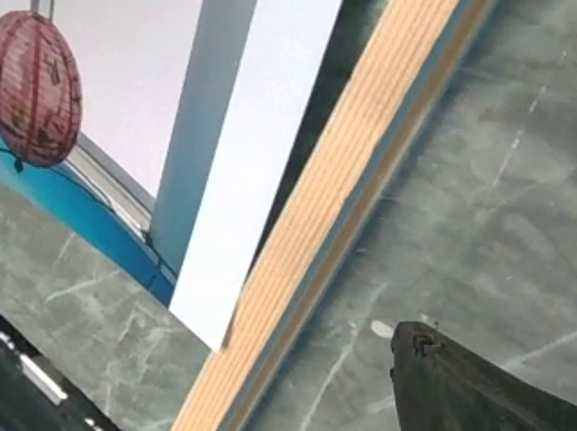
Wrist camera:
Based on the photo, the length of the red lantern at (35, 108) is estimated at 2.3 inches.
